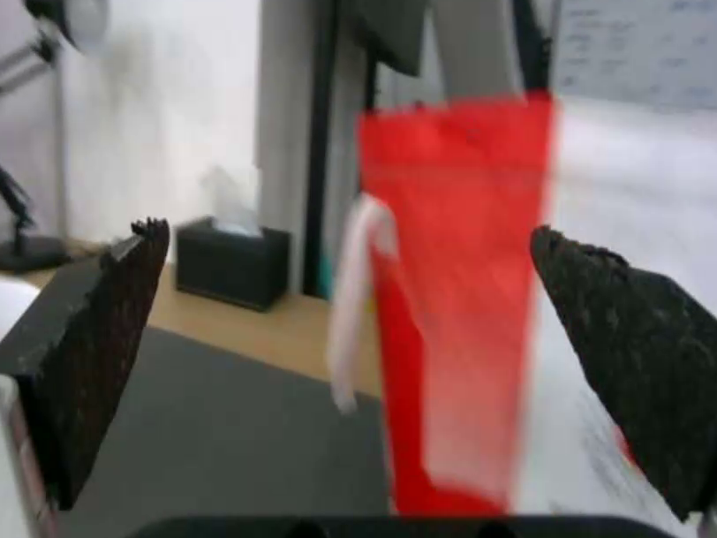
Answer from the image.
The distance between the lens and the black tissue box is 0.794 m.
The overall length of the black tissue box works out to 0.217 m.
